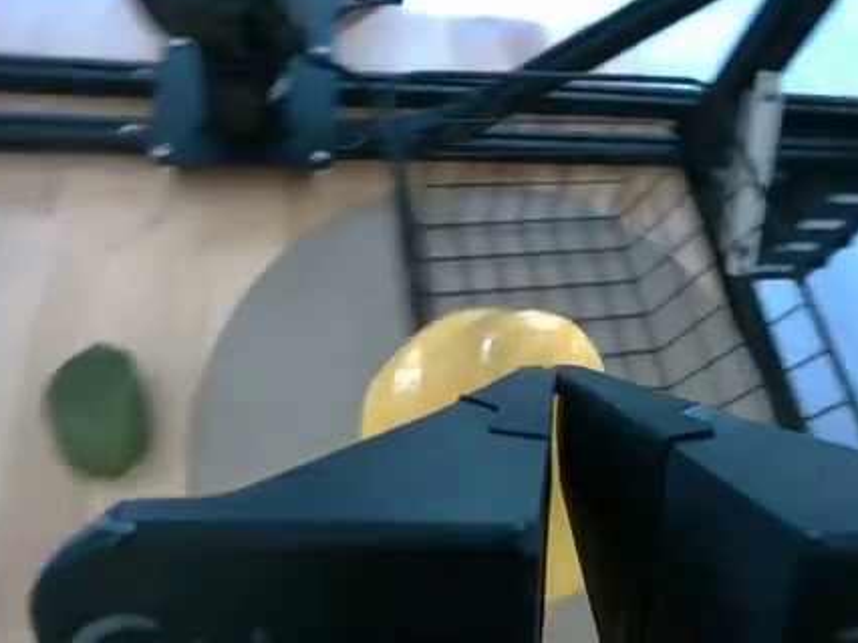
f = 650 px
(1) How far ahead, along the approach direction, is the basket at pixel [550, 263] from the gripper fingers? [inches]
Solution: 15.1 inches.
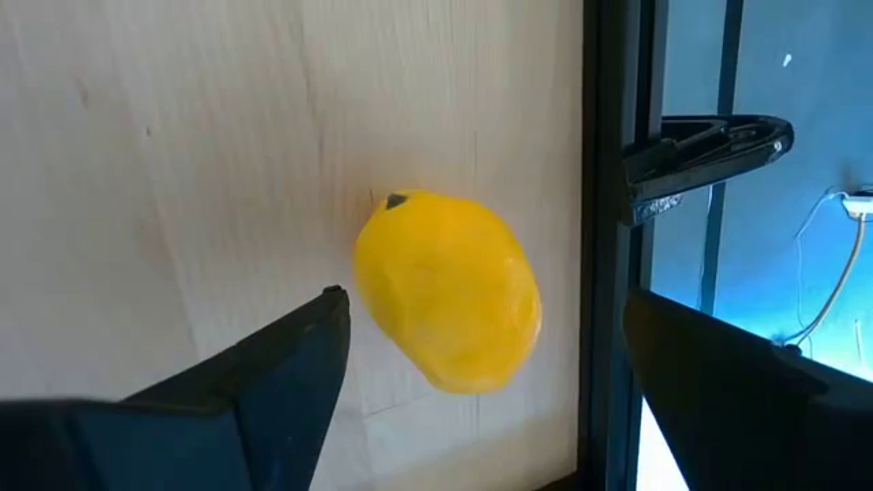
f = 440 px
(2) How far ahead, along the approach direction, is the black frame rail from the gripper fingers? [inches]
Solution: 2.4 inches.
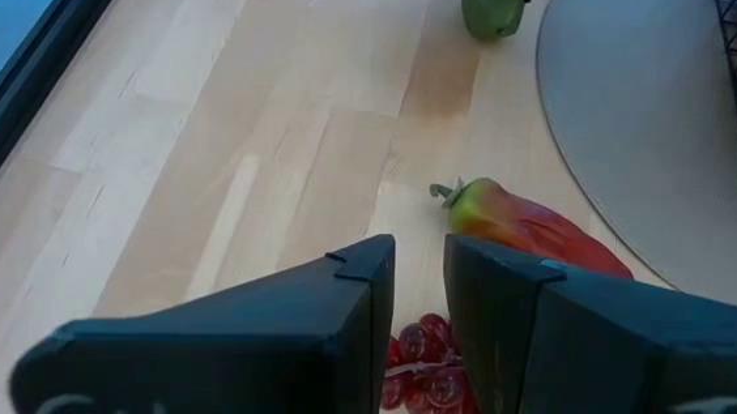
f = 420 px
(3) How far ahead, along the approach direction, is the chili at pixel [529, 223] from the gripper fingers? [inches]
Solution: 5.2 inches.
